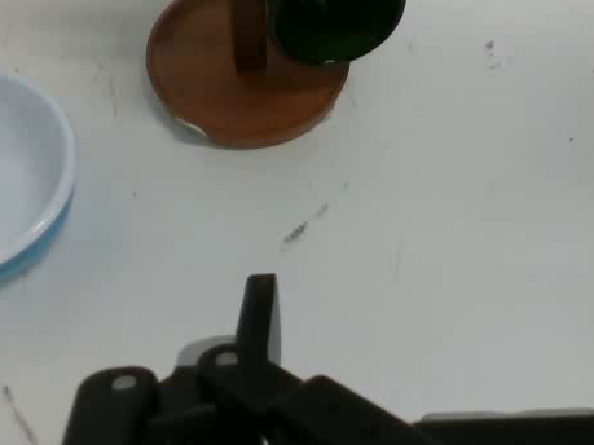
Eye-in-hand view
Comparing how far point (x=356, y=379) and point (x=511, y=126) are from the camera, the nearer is point (x=356, y=379).
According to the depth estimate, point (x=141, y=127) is fifty-six centimetres from the camera.
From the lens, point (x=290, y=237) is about fifty-three centimetres away.
